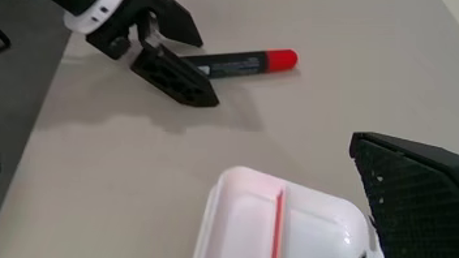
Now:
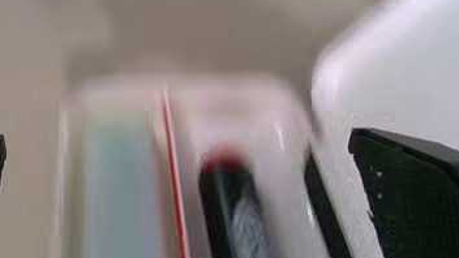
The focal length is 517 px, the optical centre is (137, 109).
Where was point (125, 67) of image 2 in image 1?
[259, 168]
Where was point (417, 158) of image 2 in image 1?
on the gripper
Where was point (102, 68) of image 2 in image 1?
[243, 163]
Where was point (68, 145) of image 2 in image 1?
[211, 207]
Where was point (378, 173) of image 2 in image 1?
on the gripper
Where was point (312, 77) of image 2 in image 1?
hidden
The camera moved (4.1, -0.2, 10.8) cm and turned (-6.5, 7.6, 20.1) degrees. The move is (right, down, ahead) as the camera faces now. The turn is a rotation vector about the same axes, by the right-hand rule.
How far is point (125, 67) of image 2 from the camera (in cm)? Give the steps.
Same point in image 1: (259, 168)
Lens distortion: small
With the camera's turn undone = (259, 168) rotated by (6.5, -7.6, -20.1) degrees = (192, 77)
Parallax in x = 192 − 125 = 67 px
Pixels from centre = 192 − 137 = 55 px
Depth = (focal length × move right − pixels from centre × move ahead) / parallax = (517 × 4.1 − 55 × 10.8) / 67 = (2119.7 − 594) / 67 = 1525.7 / 67 = 22.8 cm
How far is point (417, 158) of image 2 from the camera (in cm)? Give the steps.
Same point in image 1: it moves with the camera, so can't triangulate
Estimated depth ≈ 8.0 cm
